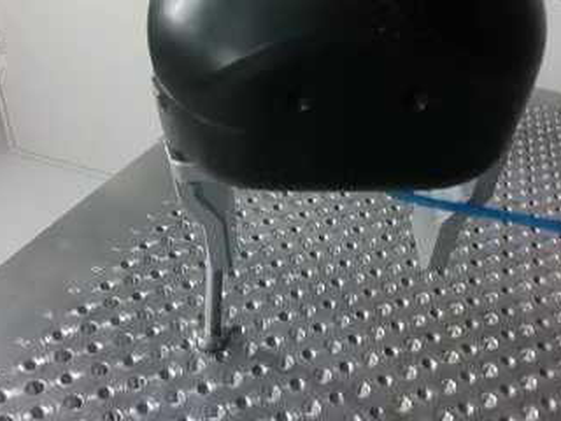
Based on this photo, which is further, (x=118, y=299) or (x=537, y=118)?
(x=537, y=118)

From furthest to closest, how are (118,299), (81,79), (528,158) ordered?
(81,79) > (528,158) > (118,299)

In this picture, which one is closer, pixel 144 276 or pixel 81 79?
pixel 144 276

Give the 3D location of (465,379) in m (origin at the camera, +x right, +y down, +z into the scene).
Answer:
(0.097, 0.089, 0.277)

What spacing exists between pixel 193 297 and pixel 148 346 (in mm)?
42

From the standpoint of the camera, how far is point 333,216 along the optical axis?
384 mm

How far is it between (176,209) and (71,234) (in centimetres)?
7.0

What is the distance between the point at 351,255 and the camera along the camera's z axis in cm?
35.0

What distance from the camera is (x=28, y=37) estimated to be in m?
1.447

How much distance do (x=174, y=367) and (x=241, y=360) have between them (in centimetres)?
3.3

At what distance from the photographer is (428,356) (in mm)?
284

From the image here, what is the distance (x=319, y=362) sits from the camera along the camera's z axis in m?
0.275

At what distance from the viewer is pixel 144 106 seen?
142.9 centimetres

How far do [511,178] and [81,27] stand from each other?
122.9 centimetres

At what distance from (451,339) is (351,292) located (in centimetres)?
6.2

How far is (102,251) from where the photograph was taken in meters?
0.327

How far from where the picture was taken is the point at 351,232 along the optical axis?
37.1cm

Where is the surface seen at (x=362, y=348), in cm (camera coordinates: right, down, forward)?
(4.4, 7.4, 28.5)

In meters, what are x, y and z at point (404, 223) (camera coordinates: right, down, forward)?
(0.090, 0.010, 0.384)

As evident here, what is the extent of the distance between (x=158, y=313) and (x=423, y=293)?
0.158 m

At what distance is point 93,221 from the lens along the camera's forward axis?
35.0cm

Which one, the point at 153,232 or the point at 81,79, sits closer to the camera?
the point at 153,232

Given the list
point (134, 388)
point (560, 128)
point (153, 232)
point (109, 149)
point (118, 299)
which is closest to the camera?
point (134, 388)
